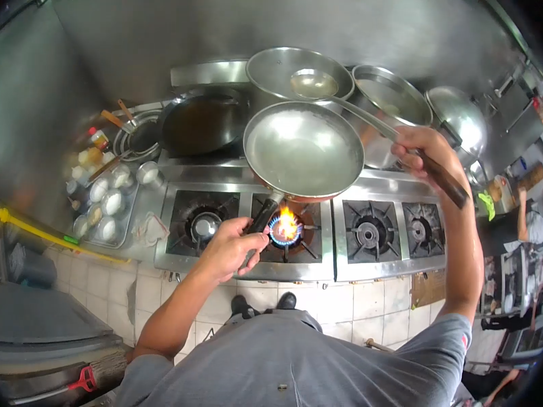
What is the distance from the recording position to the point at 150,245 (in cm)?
77.6

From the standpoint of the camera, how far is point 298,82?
19.01 inches

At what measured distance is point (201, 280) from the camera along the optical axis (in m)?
0.283

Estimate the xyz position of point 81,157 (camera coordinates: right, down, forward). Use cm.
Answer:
(-90.1, -22.1, 67.1)

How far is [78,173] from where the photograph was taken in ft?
2.196

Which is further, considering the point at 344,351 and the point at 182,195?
the point at 182,195

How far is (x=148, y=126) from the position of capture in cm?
91.9

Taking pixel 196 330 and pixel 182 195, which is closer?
pixel 182 195

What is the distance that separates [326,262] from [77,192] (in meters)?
1.190

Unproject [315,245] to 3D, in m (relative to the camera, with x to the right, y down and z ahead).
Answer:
(0.186, 0.176, 0.853)

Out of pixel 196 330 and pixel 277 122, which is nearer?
pixel 277 122

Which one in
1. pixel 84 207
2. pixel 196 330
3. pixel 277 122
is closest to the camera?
pixel 277 122

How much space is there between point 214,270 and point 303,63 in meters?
0.684

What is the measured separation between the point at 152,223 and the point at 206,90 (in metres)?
0.643

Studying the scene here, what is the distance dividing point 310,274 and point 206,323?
3.144 feet

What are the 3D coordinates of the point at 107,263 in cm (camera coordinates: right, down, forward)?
(-146.4, 55.0, 139.8)

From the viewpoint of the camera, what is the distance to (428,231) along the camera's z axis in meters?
0.954

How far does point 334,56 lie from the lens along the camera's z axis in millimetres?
731

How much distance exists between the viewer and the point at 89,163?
70.2 centimetres

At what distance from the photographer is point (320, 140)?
50.2 centimetres

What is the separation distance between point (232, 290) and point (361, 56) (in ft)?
5.380

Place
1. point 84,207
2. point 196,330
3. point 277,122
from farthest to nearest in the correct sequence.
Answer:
point 196,330 > point 84,207 > point 277,122

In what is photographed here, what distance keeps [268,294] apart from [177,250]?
2.807ft
